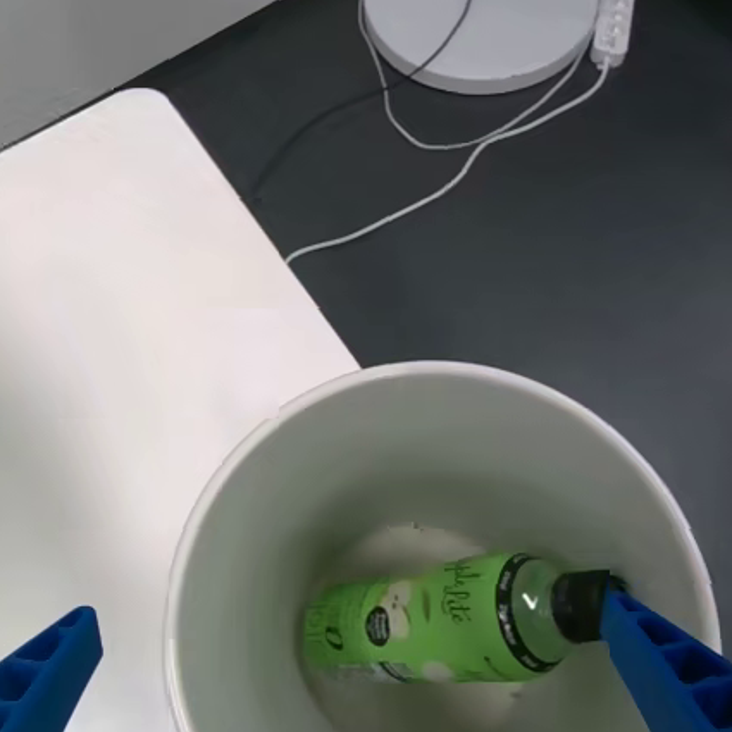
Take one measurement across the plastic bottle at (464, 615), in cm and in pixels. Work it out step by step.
Actual size ~ 5.9 cm
Opposite edges: (464, 558), (464, 682)
Apparent size = 682 - 558 = 124 px
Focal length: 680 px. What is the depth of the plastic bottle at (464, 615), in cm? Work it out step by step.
Distance from the camera = focal length * actual size / apparent size = 680 * 5.9 / 124 = 32.4 cm
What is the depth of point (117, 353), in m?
0.561
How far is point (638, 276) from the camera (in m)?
1.393
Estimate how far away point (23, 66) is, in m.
1.475
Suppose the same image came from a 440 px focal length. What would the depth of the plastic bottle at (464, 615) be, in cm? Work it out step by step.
Distance from the camera = focal length * actual size / apparent size = 440 * 5.9 / 124 = 20.9 cm
